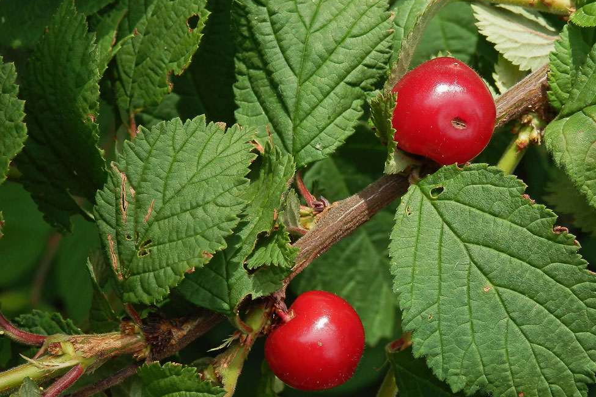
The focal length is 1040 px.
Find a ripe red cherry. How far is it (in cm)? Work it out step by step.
Position in the image: (443, 112)
Opposite edges: (415, 67), (473, 157)
Span in pixels = √((473 − 415)² + (157 − 67)²) = 107 px
Real span ≈ 1.3 cm
Distance = focal length × real span ÷ span in pixels = 1040 × 1.3 ÷ 107 = 12.6 cm
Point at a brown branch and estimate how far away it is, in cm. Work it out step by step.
Position in the image: (399, 184)
Opposite edges: (280, 290), (546, 79)
Span in pixels = √((546 − 280)² + (290 − 79)²) = 340 px
Real span ≈ 4.3 cm
Distance = focal length × real span ÷ span in pixels = 1040 × 4.3 ÷ 340 = 13.2 cm
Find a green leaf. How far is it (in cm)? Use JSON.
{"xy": [497, 294], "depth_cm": 12.3}
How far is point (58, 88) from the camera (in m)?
0.133
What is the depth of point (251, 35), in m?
0.133
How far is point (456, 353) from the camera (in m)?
0.123
